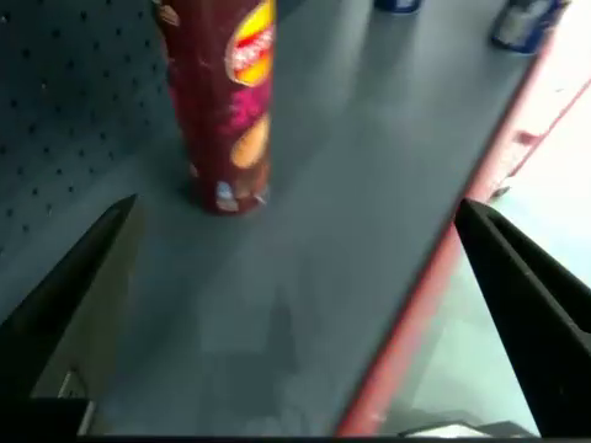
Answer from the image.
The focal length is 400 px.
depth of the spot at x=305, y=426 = 0.272 m
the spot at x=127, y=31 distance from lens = 0.338 m
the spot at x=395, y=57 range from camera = 0.500 m
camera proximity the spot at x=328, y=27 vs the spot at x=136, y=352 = The spot at x=136, y=352
